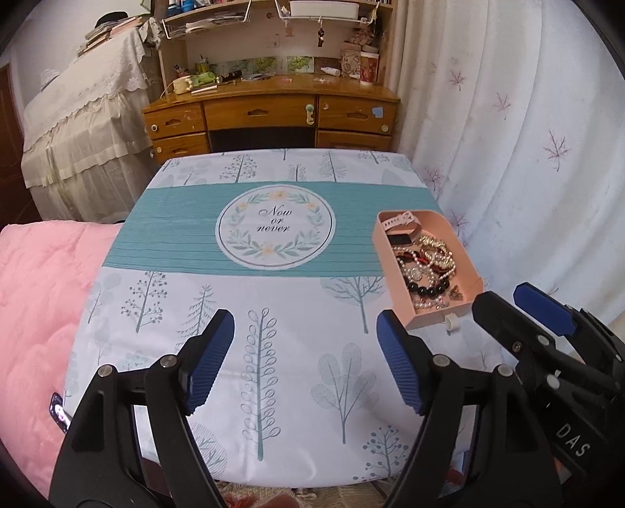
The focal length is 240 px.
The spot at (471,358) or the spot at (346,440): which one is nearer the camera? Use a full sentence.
In this photo, of the spot at (471,358) and the spot at (346,440), the one closer to the camera is the spot at (346,440).

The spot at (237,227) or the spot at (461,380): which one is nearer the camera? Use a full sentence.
In this photo, of the spot at (237,227) and the spot at (461,380), the one closer to the camera is the spot at (461,380).

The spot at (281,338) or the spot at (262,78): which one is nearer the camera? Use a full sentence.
In this photo, of the spot at (281,338) and the spot at (262,78), the one closer to the camera is the spot at (281,338).

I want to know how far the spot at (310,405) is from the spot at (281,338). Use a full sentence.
The straight-line distance between the spot at (310,405) and the spot at (281,338) is 9.0 cm.

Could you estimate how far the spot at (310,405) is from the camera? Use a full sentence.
The camera sees the spot at (310,405) at a depth of 22.5 cm.

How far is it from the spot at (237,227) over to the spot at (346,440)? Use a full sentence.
Measured point to point, the spot at (237,227) and the spot at (346,440) are 35.7 cm apart.

